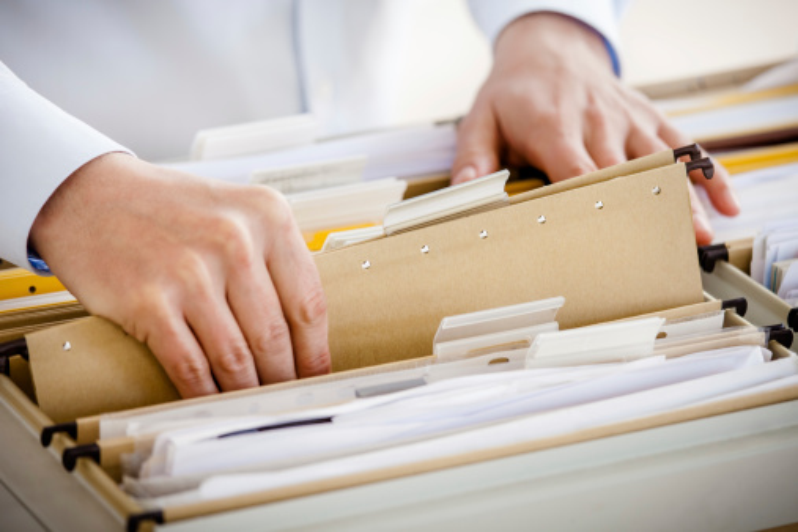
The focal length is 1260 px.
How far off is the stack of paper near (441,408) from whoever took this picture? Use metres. It's roughly 0.542 m from the lens.
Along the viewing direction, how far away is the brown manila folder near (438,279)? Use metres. I'd say 0.600 m.
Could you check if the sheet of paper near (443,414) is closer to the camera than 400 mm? No.
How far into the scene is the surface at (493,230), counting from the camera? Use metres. I'd say 0.591 m.
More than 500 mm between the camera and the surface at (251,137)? Yes.
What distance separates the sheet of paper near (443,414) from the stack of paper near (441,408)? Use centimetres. I'd say 0.4 cm.
